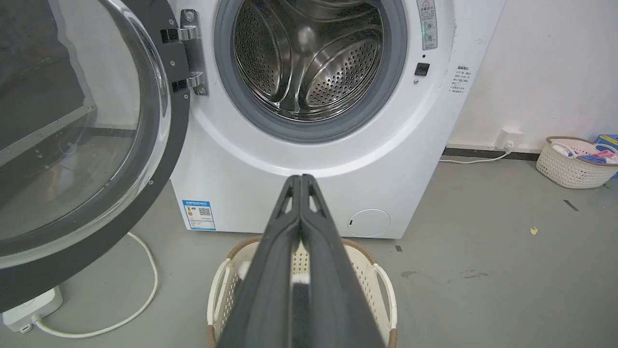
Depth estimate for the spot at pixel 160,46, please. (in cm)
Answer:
32.7 cm
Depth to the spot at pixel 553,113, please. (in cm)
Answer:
102.4 cm
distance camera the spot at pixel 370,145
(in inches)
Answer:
20.0 in
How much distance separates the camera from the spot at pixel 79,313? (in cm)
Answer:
47.5 cm
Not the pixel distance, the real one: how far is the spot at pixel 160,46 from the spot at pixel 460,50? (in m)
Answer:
0.472 m
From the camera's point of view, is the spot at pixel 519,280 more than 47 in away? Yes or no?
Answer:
no
